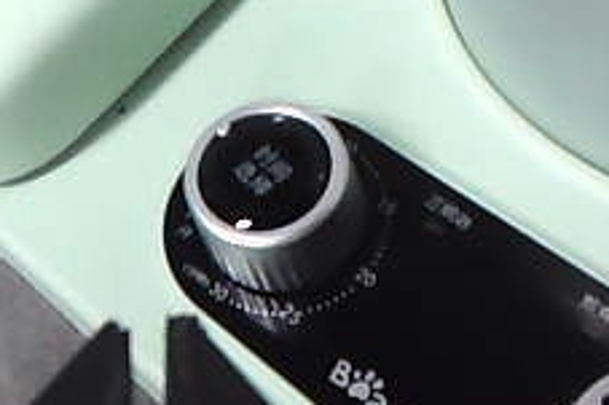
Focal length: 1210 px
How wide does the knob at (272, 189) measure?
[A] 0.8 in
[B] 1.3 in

[B]

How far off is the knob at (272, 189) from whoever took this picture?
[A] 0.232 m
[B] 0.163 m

[A]

